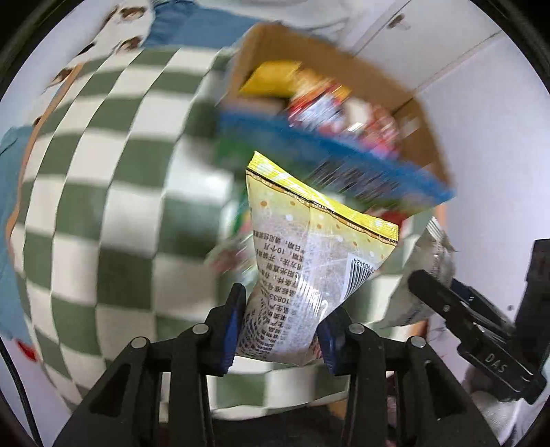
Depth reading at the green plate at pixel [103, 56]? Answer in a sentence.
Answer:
I can't answer that: there isn't a green plate in the photo.
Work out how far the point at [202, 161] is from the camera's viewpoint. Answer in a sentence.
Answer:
Its depth is about 25.0 cm.
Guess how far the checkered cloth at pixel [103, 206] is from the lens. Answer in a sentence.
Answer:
It's 19.8 cm away.
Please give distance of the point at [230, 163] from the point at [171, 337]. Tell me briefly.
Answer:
22.9 cm
